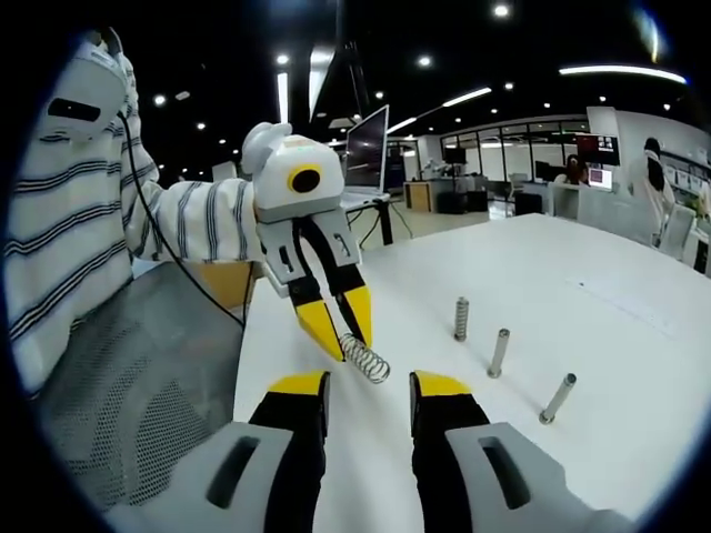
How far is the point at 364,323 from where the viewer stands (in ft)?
0.557

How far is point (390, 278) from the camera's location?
47.4cm

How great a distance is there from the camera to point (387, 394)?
0.704 feet

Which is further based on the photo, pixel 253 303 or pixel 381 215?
pixel 381 215

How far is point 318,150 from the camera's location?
159 millimetres

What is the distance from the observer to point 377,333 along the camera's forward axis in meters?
0.314

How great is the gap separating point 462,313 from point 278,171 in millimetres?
237

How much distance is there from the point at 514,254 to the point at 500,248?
0.054m

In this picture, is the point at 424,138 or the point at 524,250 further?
the point at 424,138

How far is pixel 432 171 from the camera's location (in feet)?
16.875

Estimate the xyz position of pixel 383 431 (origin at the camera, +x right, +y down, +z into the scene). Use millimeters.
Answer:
(17, 142, 174)

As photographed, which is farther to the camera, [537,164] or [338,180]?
[537,164]

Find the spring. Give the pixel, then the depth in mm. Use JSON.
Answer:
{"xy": [366, 359], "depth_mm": 142}

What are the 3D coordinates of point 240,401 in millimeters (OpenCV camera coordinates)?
(-144, 150, 215)

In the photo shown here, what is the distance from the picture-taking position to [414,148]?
5448 mm

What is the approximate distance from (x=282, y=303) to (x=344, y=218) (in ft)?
0.939

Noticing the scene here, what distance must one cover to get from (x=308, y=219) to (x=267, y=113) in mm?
4935

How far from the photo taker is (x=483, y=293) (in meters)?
0.361
